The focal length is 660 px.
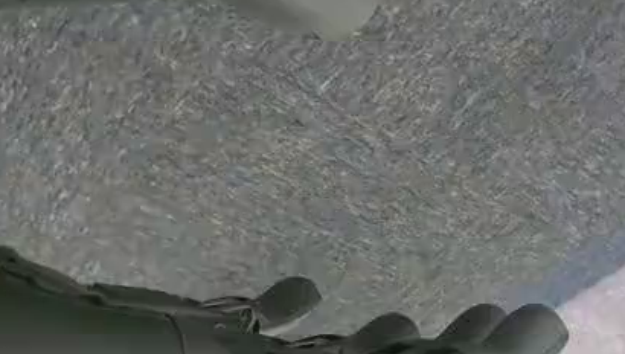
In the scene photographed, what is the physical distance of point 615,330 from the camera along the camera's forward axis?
121.2cm

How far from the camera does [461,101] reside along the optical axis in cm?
86.1

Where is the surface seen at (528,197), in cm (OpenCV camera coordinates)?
(33.1, 3.2, 98.0)

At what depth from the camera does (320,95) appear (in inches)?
33.79

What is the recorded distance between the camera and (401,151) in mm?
920

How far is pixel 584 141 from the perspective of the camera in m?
0.904

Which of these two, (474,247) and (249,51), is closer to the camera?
(249,51)

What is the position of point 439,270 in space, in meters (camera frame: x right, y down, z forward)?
(0.215, 0.158, 1.091)

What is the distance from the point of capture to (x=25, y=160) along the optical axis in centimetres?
93.9

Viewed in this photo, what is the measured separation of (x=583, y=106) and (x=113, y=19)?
604mm

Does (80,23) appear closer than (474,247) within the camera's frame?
Yes

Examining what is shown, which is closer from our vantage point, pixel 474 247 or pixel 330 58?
pixel 330 58

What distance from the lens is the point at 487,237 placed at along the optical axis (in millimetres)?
1038

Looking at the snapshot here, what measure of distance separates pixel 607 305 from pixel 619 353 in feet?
0.576

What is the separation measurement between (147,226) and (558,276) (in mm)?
686

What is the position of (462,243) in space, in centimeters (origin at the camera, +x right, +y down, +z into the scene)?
(24.4, 10.7, 104.6)

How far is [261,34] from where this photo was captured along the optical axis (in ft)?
2.626

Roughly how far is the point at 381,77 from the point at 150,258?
0.486 metres

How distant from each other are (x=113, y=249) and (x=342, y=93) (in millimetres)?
455

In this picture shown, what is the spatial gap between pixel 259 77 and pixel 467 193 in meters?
0.357

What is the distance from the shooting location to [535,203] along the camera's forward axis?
987mm
